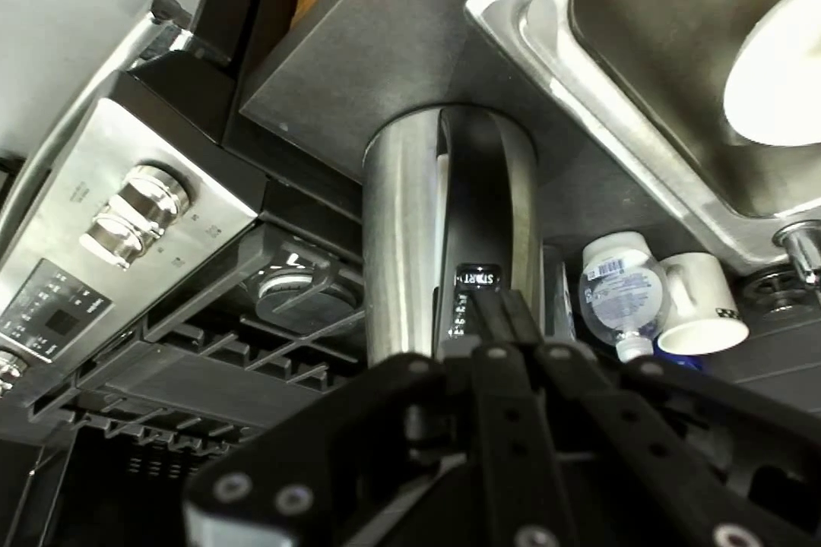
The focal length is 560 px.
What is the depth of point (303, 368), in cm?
70.9
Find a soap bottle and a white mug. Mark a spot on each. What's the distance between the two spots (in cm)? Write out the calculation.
Soap bottle: at (622, 292), depth ≈ 55.6 cm
White mug: at (702, 304), depth ≈ 56.8 cm
Difference across the image ≈ 8.6 cm
Depth difference = 56.8 − 55.6 = 1.2 cm
Distance = √(difference across the image² + depth difference²) = √(8.6² + 1.2²) = 8.7 cm
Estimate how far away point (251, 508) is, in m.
0.082
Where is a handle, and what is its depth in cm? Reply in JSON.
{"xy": [477, 182], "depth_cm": 31.4}
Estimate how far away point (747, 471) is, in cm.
10.5
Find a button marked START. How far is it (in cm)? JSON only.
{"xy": [478, 276], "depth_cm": 30.3}
